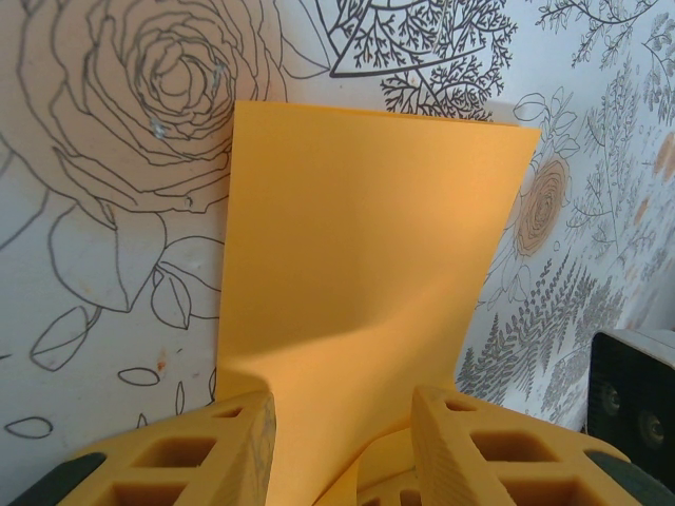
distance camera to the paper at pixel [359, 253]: 0.093 meters.
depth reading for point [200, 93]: 0.060 meters.
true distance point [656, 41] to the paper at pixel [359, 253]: 0.191 meters.
